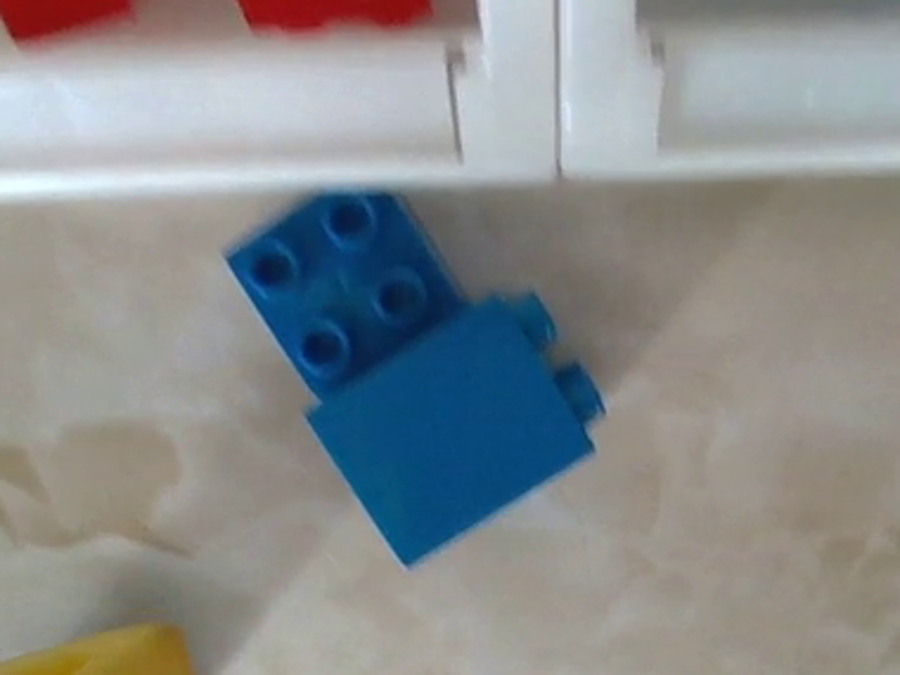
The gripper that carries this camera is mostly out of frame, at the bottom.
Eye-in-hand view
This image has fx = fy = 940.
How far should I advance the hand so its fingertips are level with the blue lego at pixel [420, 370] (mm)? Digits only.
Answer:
68
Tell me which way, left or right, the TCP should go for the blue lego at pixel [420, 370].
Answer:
left
